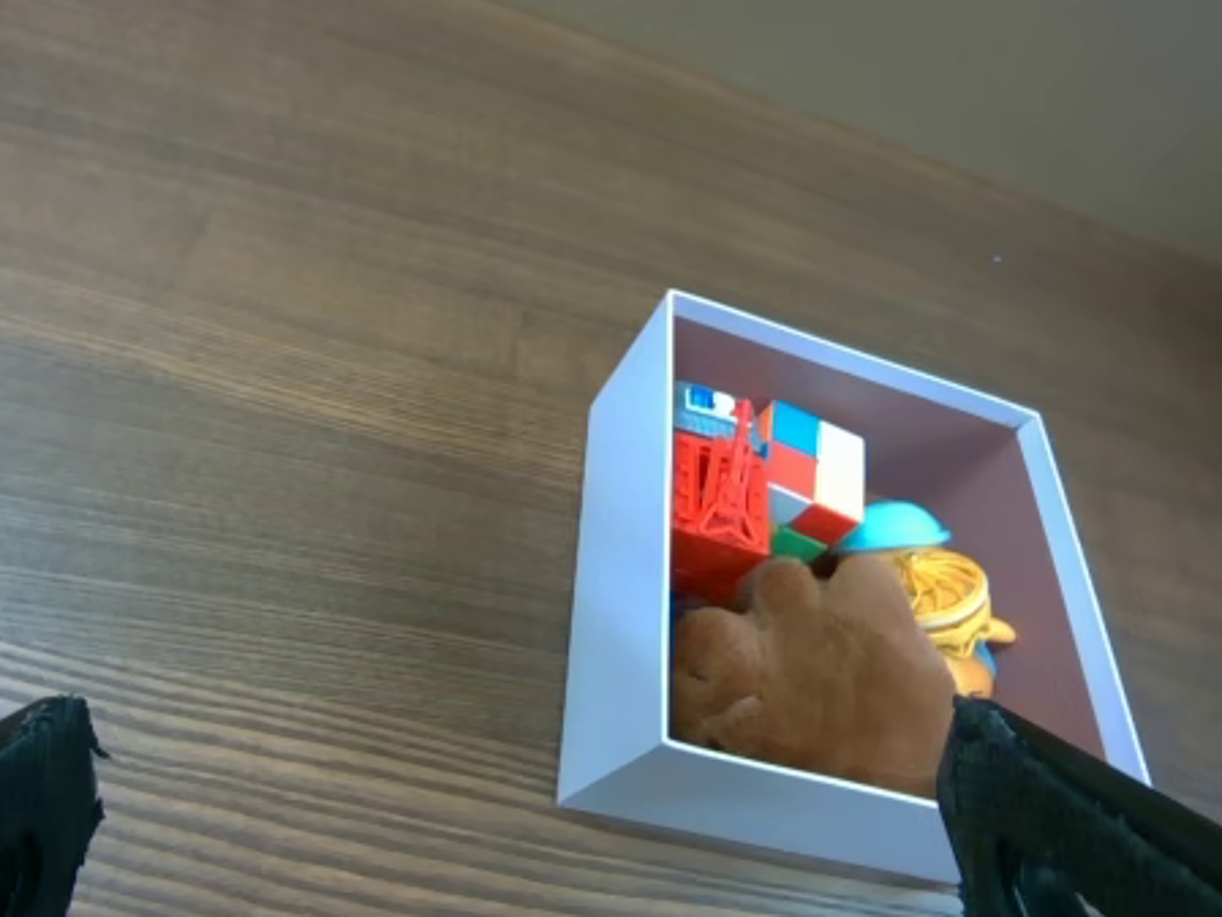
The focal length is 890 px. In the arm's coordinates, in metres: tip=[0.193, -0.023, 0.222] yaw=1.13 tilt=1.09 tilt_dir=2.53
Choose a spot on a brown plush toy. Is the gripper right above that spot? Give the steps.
Brown plush toy: at (809, 676)
Where the gripper would land: below the picture
Offset right in the picture ~ 0.164 m
Offset up in the picture ~ 0.079 m
Picture right, in the arm's axes = (cos(yaw), sin(yaw)) = (cos(1.13), sin(1.13)) = (0.427, 0.904)
Picture up, in the arm's axes = (-sin(yaw), cos(yaw)) = (-0.904, 0.427)
Move = offset right * picture right + offset up * picture up = 0.164 * (0.427, 0.904) + 0.079 * (-0.904, 0.427) = (-0.001, 0.182) m
Target = tip + move = (0.193, -0.023) + (-0.001, 0.182) = (0.192, 0.159) m
Distance to move = sqrt((-0.001)**2 + 0.182**2) = 0.182 m
Lined up (within 0.02 m)? 0.182 >= 0.02, so no
